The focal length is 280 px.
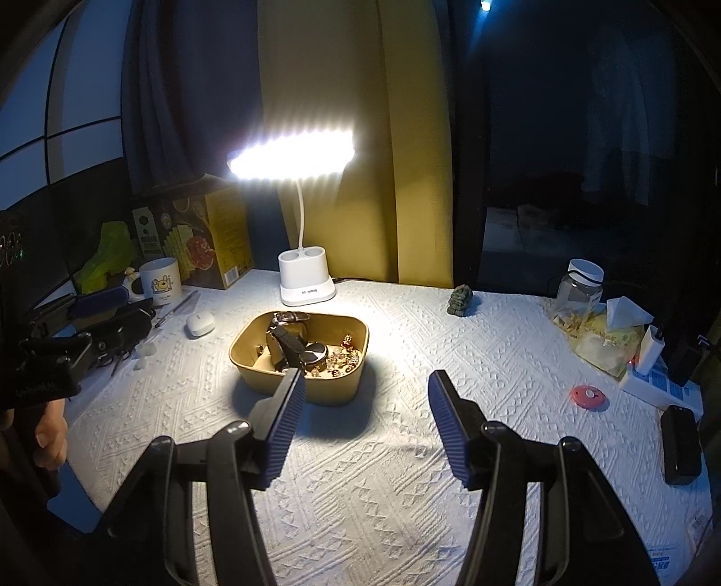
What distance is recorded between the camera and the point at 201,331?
40.6 cm

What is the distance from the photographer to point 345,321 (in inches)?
14.41

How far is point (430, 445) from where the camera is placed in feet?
0.815

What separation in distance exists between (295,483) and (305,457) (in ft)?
0.106

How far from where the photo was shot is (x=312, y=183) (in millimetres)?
477

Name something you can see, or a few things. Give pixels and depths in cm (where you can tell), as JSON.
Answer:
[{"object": "tissue pack", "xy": [618, 325]}, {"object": "jar", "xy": [581, 289], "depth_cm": 32.7}]

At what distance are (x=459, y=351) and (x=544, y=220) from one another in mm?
349

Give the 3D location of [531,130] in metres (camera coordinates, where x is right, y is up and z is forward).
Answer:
(0.320, 0.328, 0.383)

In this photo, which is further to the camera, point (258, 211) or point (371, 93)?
point (258, 211)

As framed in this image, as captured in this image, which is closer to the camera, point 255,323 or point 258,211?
point 255,323

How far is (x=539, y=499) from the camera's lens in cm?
17.1

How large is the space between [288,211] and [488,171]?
0.424 meters

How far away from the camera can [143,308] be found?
42.7 cm

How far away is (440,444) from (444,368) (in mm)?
116

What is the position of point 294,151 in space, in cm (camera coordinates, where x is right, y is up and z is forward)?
(-8.0, 17.2, 27.6)

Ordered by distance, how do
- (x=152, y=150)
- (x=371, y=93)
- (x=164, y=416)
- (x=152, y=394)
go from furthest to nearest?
(x=152, y=150), (x=371, y=93), (x=152, y=394), (x=164, y=416)

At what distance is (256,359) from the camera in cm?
35.9

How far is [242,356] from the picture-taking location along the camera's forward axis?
1.079 ft
